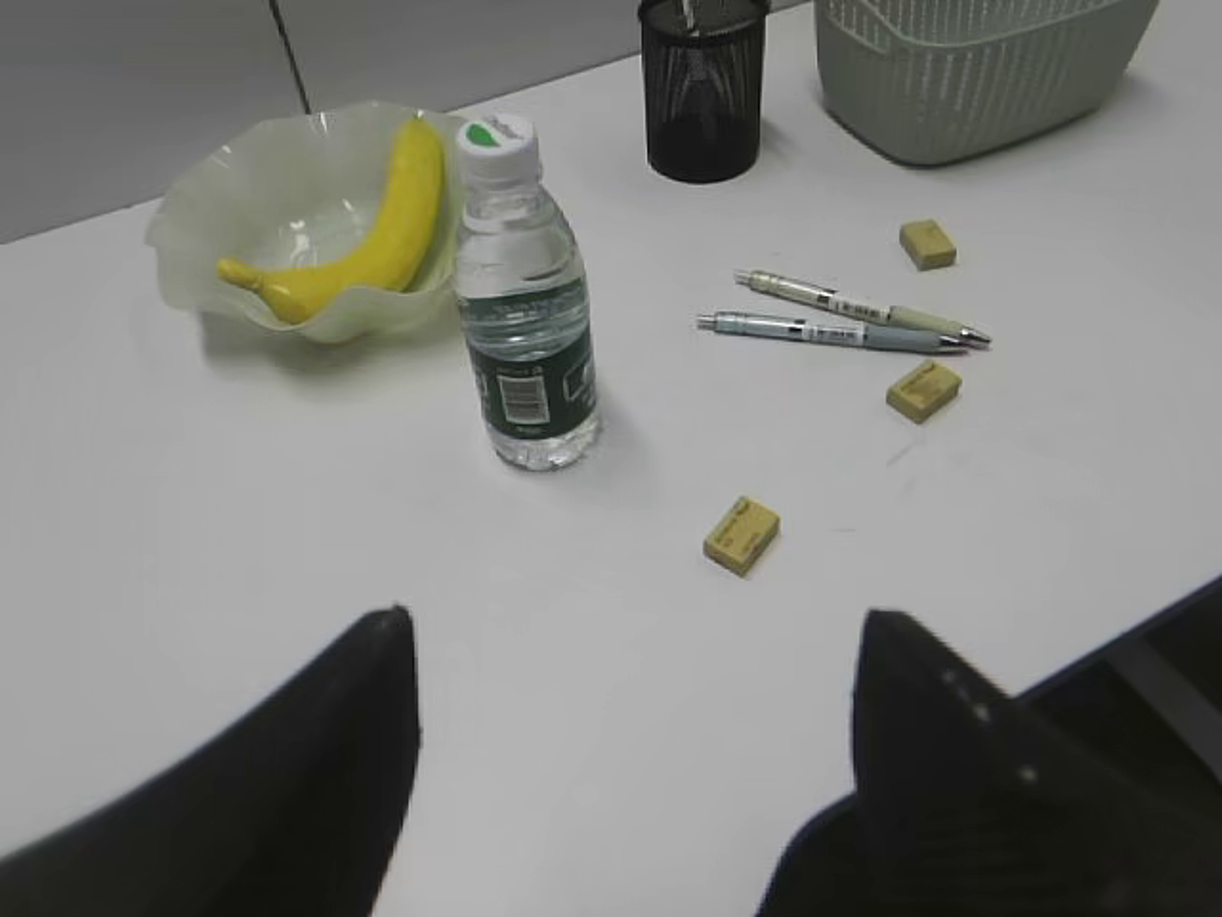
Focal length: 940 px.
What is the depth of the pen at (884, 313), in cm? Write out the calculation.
Real size ≈ 14.4 cm
Endpoints: (736, 276), (990, 341)
Size in the image = √((990 - 736)² + (341 - 276)²) = 262 px
Depth = focal length × real size / size in the image = 940 × 14.4 / 262 = 51.7 cm
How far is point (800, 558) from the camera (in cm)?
42.1
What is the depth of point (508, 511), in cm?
44.9
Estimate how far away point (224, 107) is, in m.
0.641
